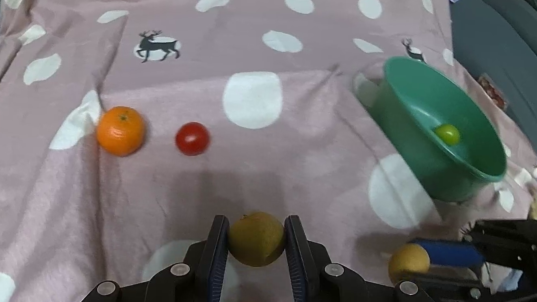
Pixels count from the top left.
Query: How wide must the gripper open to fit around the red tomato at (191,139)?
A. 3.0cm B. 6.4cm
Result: A
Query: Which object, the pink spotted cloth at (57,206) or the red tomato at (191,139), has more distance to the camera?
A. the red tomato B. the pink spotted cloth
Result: A
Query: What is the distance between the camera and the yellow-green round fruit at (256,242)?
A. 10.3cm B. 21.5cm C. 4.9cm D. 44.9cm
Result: A
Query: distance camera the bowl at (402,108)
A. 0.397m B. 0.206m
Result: B
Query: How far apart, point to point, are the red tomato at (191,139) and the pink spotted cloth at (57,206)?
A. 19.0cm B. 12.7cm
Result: B
